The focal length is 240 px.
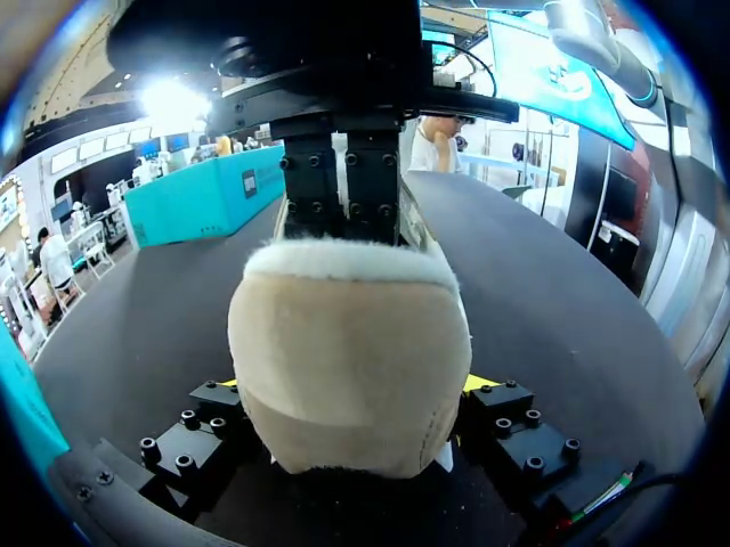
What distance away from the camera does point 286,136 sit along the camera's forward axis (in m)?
0.08

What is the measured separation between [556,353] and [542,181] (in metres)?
2.82

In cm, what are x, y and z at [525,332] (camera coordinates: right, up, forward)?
(13.9, -4.5, 16.9)

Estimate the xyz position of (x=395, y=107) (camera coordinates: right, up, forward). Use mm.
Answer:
(11, 56, 64)

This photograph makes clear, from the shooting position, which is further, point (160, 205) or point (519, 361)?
point (160, 205)

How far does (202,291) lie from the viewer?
0.771ft

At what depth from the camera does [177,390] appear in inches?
4.99

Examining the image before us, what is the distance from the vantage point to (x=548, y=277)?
235 mm

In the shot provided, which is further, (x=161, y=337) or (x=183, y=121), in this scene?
(x=183, y=121)

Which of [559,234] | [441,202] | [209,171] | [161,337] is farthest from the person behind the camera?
[441,202]

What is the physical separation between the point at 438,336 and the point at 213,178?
0.41 m

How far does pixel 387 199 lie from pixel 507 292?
193 mm

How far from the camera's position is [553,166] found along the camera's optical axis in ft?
6.56

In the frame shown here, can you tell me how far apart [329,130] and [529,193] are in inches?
85.78

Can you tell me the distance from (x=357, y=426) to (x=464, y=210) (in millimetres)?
480

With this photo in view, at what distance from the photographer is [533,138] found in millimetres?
2435

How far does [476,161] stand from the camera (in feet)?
5.52

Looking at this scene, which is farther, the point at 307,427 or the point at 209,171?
the point at 209,171

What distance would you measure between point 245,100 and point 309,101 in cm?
2.8

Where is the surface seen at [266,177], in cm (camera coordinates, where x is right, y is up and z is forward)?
(-22.2, 23.7, 49.3)

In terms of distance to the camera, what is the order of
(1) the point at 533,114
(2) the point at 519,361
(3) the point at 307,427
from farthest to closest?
(1) the point at 533,114 > (2) the point at 519,361 > (3) the point at 307,427

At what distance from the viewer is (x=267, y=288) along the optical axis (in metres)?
0.05

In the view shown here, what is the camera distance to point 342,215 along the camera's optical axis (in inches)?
3.97
